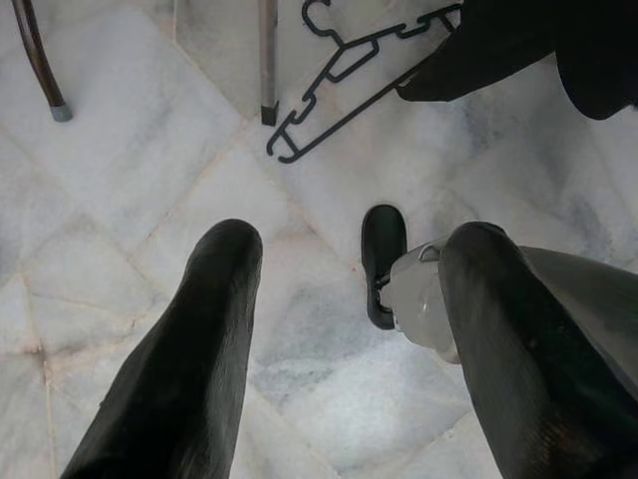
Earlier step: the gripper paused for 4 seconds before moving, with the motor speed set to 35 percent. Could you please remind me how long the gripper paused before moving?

It paused for 4 seconds.

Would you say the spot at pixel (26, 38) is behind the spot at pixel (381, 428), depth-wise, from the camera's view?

no

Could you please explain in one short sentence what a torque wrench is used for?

A torque wrench is used to tighten bolts or nuts to a specific torque.

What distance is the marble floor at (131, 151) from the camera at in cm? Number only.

61.7

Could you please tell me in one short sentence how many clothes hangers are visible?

There is one clothes hanger visible.

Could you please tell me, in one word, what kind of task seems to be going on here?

Tidying

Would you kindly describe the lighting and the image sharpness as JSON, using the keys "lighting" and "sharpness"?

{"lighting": "soft indoor light with a bright patch on the floor", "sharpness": "slightly soft"}

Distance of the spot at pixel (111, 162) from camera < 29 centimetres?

no

